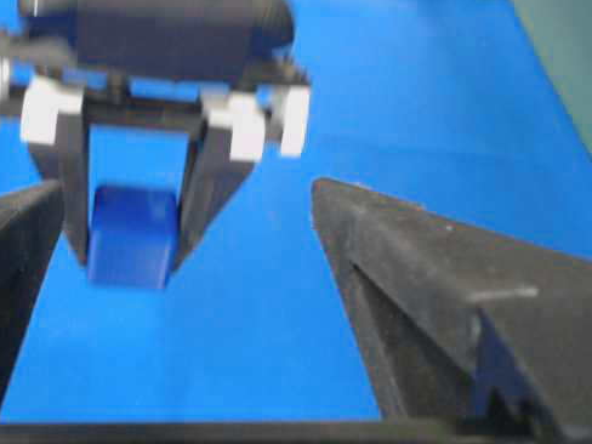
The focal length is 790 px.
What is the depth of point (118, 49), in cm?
25.1
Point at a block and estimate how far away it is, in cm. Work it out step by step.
Position in the image: (132, 246)
Edges: (91, 233), (177, 242)
Span in pixels = sqrt((177 - 91)^2 + (242 - 233)^2) = 86 px
True span: about 3.2 cm
Distance from the camera = focal length * true span / span in pixels = 790 * 3.2 / 86 = 29.4 cm
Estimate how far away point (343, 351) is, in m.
0.450
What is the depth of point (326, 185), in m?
0.149
